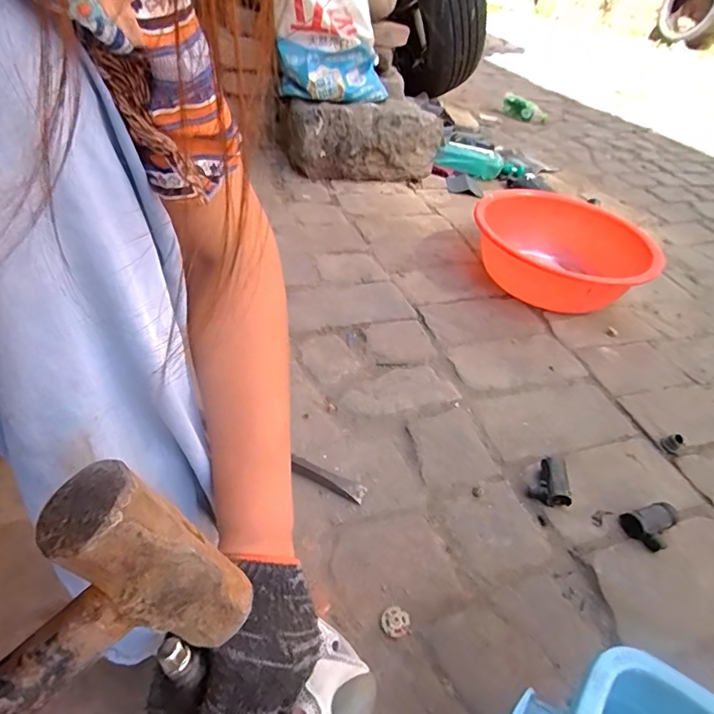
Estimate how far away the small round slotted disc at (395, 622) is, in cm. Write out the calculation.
Edges: (395, 605), (395, 639)
Real size ≈ 3.3 cm
Size in the image = 639 - 605 = 34 px
Focal length ≈ 470 px
Distance = focal length * real size / size in the image = 470 * 3.3 / 34 = 45.6 cm
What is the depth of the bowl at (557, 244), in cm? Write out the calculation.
Edges: (473, 217), (664, 269)
Real size ≈ 39.4 cm
Size in the image = sqrt((664 - 473)^2 + (269 - 217)^2) = 198 px
Distance = focal length * real size / size in the image = 470 * 39.4 / 198 = 93.5 cm
